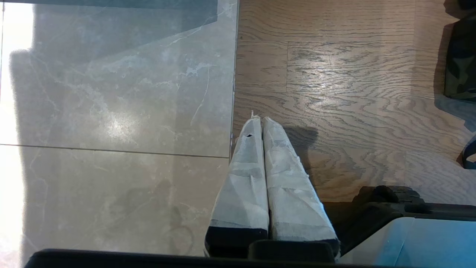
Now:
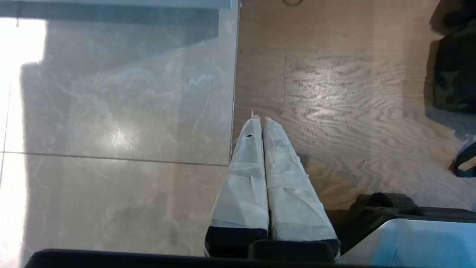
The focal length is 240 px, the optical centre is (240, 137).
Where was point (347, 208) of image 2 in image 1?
[350, 200]
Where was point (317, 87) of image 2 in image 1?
[321, 75]
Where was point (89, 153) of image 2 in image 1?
[86, 145]
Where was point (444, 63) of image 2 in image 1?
[458, 49]
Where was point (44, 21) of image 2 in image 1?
[32, 5]
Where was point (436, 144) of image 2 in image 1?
[444, 135]
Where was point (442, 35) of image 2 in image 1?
[457, 18]
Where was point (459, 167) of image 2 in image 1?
[468, 159]
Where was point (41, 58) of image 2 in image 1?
[31, 46]
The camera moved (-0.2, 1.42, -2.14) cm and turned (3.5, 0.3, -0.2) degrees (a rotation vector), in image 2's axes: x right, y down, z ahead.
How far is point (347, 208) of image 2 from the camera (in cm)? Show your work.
Same point in image 1: (350, 200)
Lens distortion: small
With the camera's turn undone = (350, 200) rotated by (-3.5, -0.3, 0.2) degrees = (350, 216)
Disparity in y = 216 - 208 = 8 px, too small to triangulate
Estimated depth ≈ 61.3 cm
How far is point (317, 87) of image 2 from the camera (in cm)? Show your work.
Same point in image 1: (321, 75)
Lens distortion: small
With the camera's turn undone = (321, 75) rotated by (-3.5, -0.3, 0.2) degrees = (319, 91)
Disparity in y = 91 - 87 = 4 px, too small to triangulate
Estimated depth ≈ 62.8 cm
